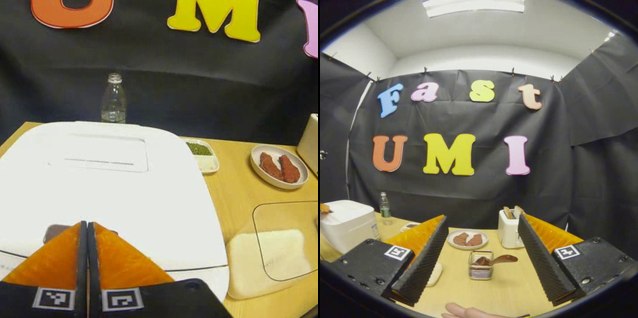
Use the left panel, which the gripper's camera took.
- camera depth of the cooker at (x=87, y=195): 7.6 in.
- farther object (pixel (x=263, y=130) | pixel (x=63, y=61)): Pixel (x=263, y=130).
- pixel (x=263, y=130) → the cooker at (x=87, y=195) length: 31.9 in.
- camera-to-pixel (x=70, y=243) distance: 4.7 in.
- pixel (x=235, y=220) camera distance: 16.4 in.
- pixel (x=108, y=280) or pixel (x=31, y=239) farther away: Pixel (x=31, y=239).
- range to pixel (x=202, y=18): 21.9 in.
